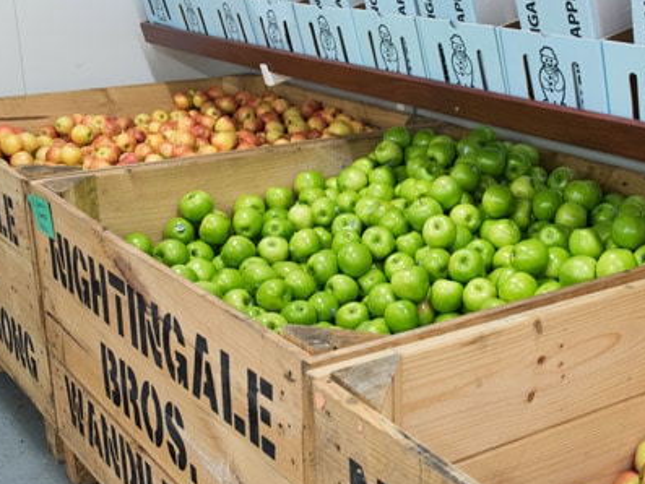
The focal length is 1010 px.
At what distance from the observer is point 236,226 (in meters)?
2.85

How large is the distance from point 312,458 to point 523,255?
82 cm

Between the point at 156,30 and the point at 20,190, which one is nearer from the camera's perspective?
the point at 20,190

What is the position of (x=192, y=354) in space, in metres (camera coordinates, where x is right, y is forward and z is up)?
(-0.26, 2.04, -0.23)

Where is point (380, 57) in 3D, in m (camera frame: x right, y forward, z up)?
(0.16, 2.72, 0.49)

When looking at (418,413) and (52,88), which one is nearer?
(418,413)

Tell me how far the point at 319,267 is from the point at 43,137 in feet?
5.59

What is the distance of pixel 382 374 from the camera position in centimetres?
157

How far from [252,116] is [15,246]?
3.70 feet

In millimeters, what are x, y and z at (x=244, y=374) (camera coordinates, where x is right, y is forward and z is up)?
(-141, 1836, -240)

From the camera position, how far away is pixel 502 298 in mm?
2177

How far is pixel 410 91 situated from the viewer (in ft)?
8.49

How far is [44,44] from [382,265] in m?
2.51

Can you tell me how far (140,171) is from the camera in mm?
2933

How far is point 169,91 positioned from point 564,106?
2648 mm

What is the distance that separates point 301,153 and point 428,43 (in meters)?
0.77

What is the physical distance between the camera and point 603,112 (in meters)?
2.01

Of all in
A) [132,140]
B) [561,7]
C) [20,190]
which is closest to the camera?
[561,7]

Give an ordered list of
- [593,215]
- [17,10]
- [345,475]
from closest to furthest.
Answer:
[345,475] → [593,215] → [17,10]

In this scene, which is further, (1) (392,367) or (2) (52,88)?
(2) (52,88)

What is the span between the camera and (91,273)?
2533mm

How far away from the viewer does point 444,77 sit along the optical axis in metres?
2.48

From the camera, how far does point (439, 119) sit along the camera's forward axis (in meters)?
3.33
